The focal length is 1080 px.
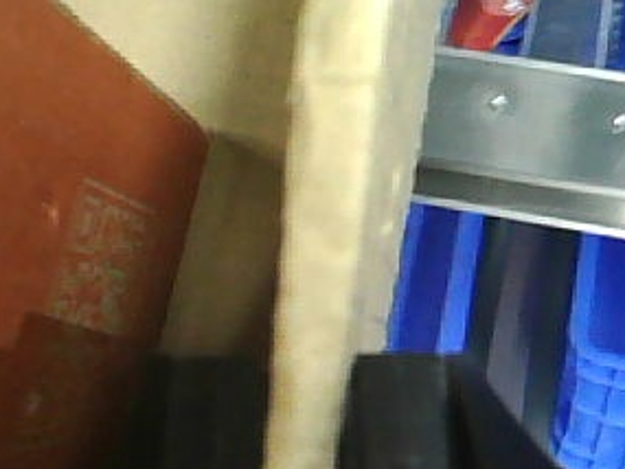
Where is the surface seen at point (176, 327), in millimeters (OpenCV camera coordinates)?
(-30, 20, 239)

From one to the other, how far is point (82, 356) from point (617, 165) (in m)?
0.413

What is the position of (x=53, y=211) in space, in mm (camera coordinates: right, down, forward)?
(-32, -3, 133)

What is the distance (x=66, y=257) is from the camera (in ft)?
0.457

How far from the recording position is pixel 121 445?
0.100m

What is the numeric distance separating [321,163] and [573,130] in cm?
44.5

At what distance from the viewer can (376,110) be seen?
85 millimetres

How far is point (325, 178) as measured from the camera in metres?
0.084

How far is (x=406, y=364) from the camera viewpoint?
0.332 ft

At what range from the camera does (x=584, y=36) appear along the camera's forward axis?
538 millimetres

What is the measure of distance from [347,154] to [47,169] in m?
0.056

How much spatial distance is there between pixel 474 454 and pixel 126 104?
0.273 ft

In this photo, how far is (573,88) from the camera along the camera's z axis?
19.58 inches

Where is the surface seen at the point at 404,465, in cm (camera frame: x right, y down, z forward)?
(0.8, 1.9, 9.2)

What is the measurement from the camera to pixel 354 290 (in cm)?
8.9

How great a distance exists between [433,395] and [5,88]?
5.5 cm

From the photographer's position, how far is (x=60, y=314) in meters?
0.139
